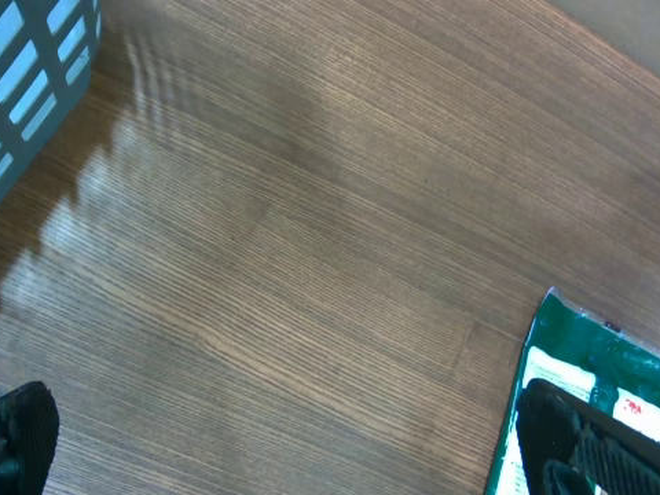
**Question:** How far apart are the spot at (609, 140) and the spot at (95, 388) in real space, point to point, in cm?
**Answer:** 43.0cm

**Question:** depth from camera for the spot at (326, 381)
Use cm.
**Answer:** 28.1cm

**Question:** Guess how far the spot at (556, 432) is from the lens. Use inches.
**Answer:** 3.1in

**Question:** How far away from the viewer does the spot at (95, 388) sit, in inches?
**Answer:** 9.4in

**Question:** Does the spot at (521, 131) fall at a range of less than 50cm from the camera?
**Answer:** yes

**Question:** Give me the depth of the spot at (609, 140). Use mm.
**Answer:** 393mm

